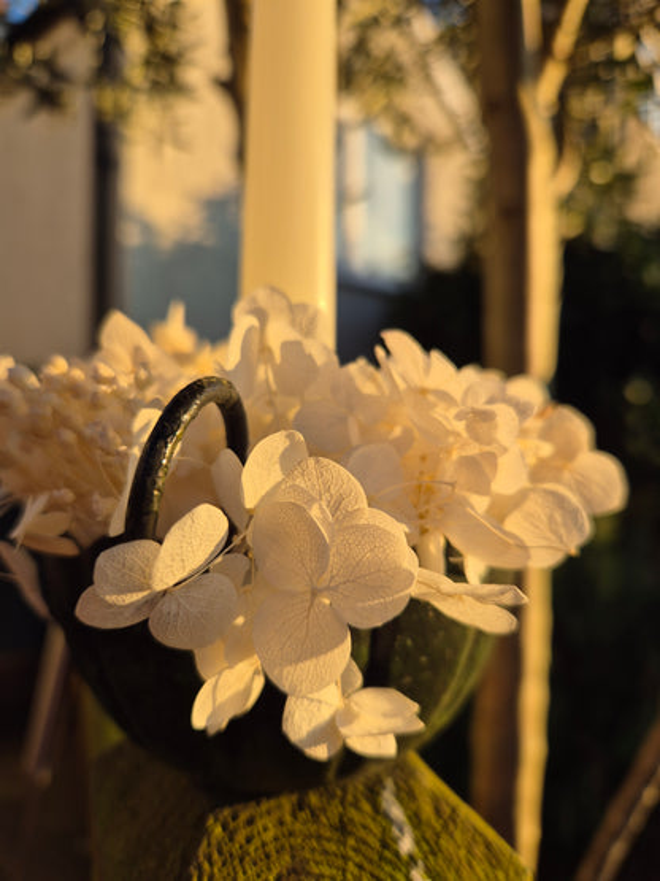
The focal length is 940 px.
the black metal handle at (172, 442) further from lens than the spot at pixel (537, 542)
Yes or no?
No.
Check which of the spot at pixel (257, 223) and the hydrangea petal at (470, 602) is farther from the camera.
spot at pixel (257, 223)
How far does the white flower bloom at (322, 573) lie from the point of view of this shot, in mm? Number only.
179
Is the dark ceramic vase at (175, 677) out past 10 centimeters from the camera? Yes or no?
Yes.
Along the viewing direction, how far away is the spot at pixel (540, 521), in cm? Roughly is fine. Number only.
22
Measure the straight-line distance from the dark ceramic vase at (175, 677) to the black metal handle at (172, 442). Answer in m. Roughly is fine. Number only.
0.06
